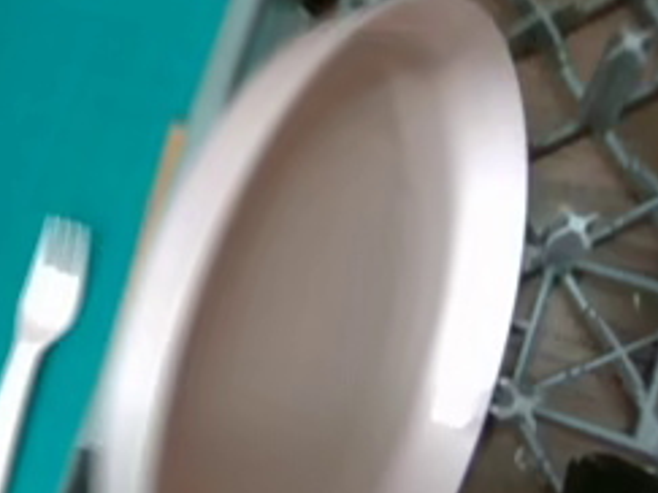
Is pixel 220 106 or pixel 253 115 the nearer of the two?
pixel 253 115

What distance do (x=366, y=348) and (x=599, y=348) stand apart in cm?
9.7

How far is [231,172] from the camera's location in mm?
162

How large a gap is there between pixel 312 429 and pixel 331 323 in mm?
30

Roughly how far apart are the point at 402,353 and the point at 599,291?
0.275 feet

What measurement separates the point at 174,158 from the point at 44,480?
0.145 metres

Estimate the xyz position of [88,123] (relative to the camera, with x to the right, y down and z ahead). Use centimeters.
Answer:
(-10.7, -5.5, 37.8)

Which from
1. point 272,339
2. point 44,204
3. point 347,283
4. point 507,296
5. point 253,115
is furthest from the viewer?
point 44,204

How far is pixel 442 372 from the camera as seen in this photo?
11.60 inches

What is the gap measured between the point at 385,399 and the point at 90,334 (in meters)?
0.141

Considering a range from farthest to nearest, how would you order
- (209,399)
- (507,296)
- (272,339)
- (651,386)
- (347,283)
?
(651,386) → (507,296) → (347,283) → (272,339) → (209,399)

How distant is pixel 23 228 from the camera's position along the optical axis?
375mm

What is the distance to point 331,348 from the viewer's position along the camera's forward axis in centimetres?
25.9

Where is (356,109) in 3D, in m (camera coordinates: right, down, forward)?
(0.006, -0.036, 0.235)

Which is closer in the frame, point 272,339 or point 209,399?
point 209,399

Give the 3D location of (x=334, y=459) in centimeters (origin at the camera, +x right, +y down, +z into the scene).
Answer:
(0.0, 6.2, 26.8)

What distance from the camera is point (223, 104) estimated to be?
26.4cm

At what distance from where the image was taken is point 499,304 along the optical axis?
0.294 m

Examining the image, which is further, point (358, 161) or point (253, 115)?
point (358, 161)

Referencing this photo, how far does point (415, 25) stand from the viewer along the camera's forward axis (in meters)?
0.219

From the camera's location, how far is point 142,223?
1.203 feet

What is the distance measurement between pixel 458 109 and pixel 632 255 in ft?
0.333

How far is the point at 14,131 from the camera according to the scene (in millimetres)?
383
